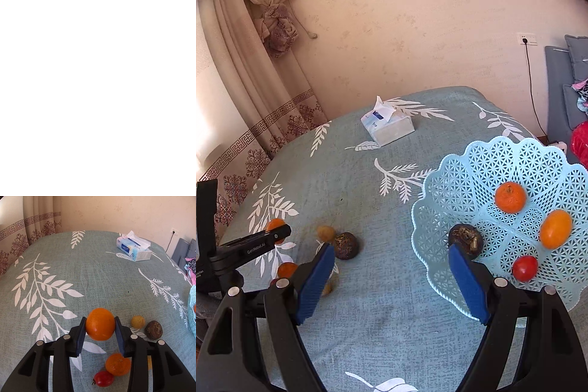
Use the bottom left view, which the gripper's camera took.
By my estimate, the point at (72, 334) is 3 inches from the camera.
Measured from the camera, the closer of the wrinkled mandarin at (117, 364) and the table at (86, 274) is the wrinkled mandarin.
Looking through the camera, the small yellow fruit at (138, 321) is about 6 inches away.
